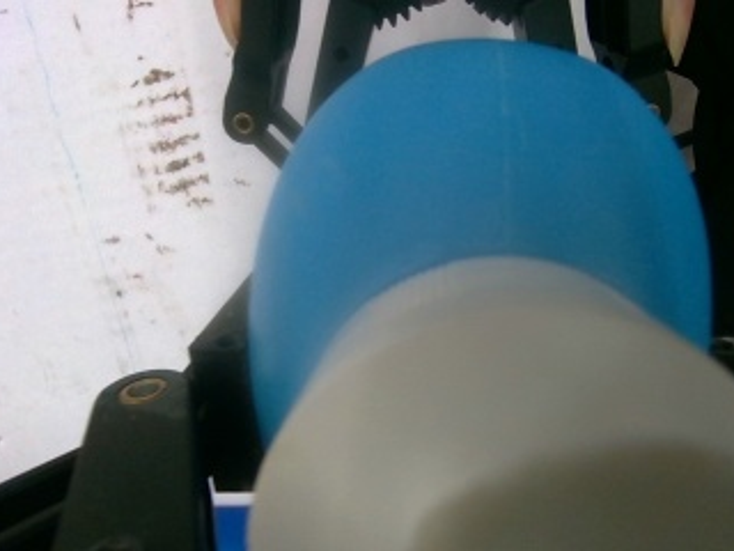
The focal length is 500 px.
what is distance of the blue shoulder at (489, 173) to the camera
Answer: 76 millimetres
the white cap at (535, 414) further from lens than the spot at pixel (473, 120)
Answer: no
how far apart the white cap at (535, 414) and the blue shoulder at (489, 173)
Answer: 39 millimetres
